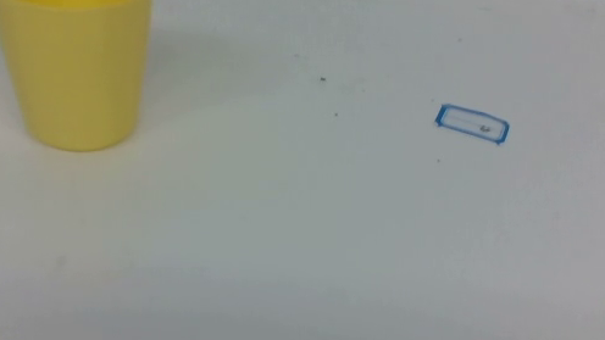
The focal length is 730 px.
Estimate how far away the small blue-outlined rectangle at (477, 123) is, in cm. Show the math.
True size ~ 3.9 cm
Edge pixels: (439, 112), (508, 133)
Size in pixels = sqrt((508 - 439)**2 + (133 - 112)**2) = 72 px
Depth = focal length * true size / size in pixels = 730 * 3.9 / 72 = 39.5 cm
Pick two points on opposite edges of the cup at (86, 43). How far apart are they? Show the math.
True size ~ 6.6 cm
Edge pixels: (1, 43), (146, 43)
Size in pixels = 146 - 1 = 145 px
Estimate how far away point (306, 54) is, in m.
0.462
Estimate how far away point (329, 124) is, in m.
0.409
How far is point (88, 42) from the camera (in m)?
0.326
